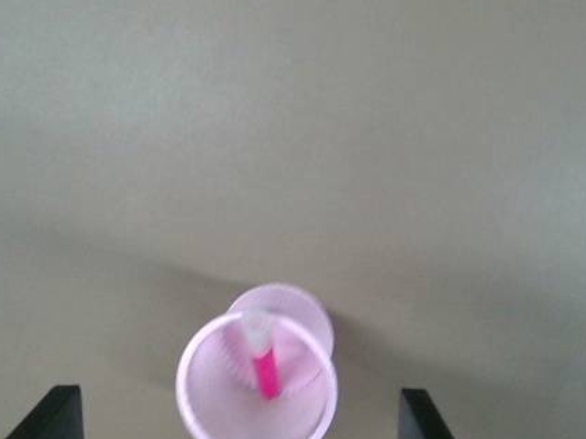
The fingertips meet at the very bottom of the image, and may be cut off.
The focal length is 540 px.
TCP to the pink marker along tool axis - 5 inches
